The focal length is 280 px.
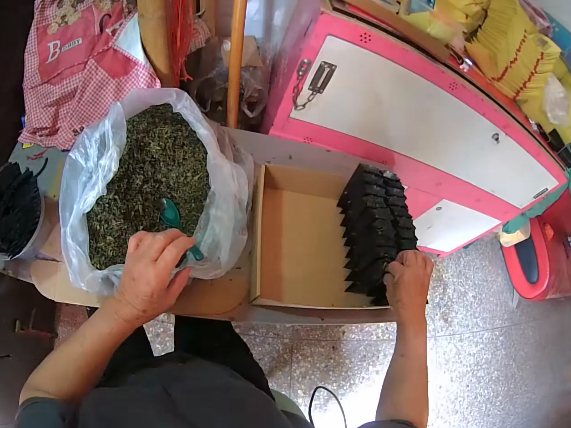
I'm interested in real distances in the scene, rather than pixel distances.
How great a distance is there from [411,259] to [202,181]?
1.278 feet

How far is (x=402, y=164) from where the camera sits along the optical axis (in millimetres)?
852

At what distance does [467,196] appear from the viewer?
912 mm

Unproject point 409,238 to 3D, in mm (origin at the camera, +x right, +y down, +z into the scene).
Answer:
(256, 51, 535)

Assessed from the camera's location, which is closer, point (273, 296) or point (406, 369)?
point (406, 369)

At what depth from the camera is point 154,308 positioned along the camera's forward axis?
0.304m

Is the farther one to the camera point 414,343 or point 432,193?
point 432,193

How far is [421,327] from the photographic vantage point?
38.7cm

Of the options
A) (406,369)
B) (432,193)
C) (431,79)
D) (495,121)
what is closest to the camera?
(406,369)

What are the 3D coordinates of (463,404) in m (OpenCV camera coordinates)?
(1.047, 1.107, 1.091)

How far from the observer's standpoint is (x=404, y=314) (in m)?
0.400

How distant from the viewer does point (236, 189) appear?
483mm

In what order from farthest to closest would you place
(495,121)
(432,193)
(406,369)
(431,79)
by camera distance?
1. (432,193)
2. (495,121)
3. (431,79)
4. (406,369)

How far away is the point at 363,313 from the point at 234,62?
71.5 cm

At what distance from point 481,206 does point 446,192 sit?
0.776ft

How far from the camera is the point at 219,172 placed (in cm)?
47.3

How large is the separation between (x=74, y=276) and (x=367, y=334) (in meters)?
1.138

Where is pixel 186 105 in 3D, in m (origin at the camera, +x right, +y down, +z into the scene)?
(-0.183, -0.203, 0.469)

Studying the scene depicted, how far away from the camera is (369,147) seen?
804 mm

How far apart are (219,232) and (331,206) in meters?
0.290

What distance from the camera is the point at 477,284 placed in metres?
1.473

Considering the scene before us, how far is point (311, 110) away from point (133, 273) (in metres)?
0.526
